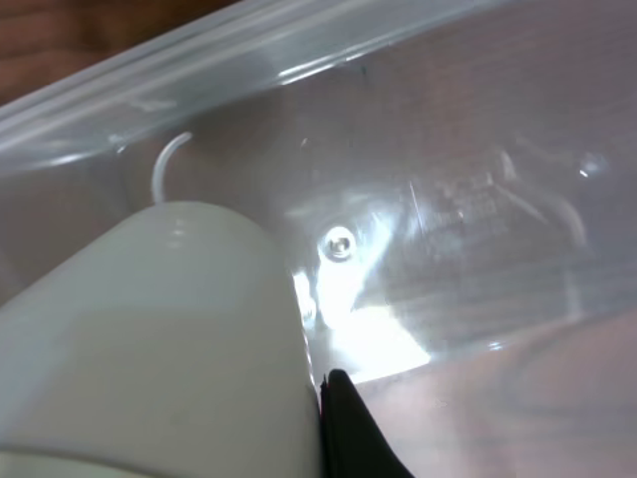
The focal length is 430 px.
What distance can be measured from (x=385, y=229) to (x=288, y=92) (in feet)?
0.25

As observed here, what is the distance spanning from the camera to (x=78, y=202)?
20.7cm

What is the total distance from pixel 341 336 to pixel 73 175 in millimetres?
156

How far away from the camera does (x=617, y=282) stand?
0.22m

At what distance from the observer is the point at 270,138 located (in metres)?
0.20

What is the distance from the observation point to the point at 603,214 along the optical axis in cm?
20.7

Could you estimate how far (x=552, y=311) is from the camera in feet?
0.74

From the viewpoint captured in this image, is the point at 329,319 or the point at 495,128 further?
the point at 329,319

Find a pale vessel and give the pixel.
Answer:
(143, 345)

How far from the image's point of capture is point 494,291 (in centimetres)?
22.1

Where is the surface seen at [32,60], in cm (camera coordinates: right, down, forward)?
(-12.5, -7.8, 18.3)

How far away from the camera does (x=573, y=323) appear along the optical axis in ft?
0.74

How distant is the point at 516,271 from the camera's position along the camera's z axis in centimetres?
21.7

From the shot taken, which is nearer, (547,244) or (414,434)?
(547,244)

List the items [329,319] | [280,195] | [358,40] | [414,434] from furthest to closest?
[414,434], [329,319], [280,195], [358,40]

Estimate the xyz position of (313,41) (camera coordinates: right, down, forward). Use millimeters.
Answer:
(-2, -83, 182)

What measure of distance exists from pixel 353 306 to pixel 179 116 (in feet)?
0.41

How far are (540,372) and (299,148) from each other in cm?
17.8
